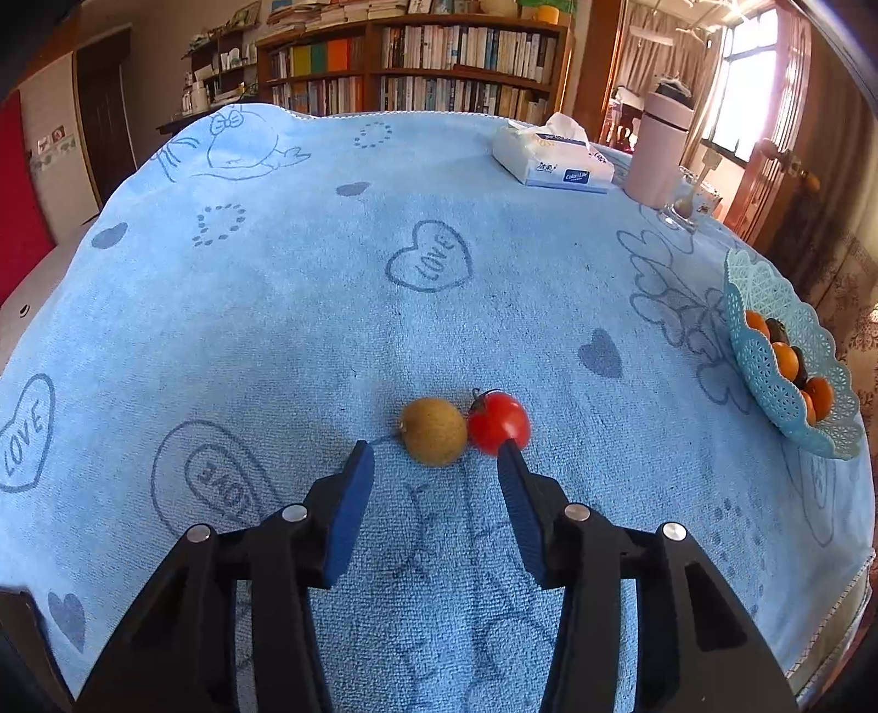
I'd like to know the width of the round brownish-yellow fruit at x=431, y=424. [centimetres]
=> 2.6 centimetres.
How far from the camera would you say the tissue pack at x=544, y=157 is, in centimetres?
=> 29.4 centimetres.
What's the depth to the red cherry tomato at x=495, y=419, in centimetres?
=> 13.0 centimetres.
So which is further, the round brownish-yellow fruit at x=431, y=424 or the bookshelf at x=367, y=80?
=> The bookshelf.
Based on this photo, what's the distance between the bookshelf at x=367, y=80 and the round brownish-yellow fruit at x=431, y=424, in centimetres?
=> 167.2 centimetres.
